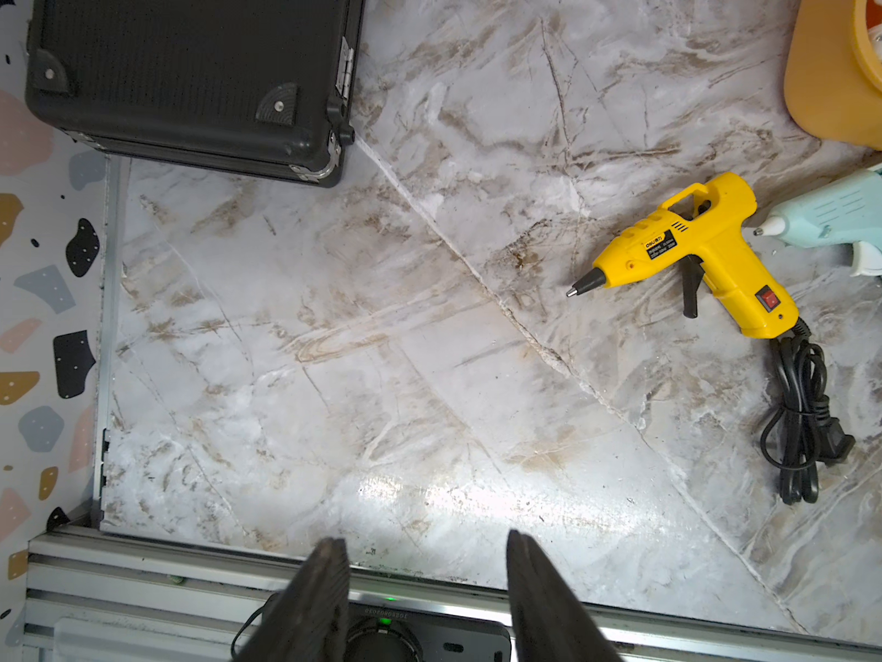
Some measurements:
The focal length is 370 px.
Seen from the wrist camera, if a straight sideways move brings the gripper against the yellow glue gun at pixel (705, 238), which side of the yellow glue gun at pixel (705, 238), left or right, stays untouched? Right
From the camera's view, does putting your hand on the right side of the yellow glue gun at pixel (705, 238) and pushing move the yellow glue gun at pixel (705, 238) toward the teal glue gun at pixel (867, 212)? No
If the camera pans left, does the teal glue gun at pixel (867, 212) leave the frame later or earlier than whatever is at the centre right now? Earlier
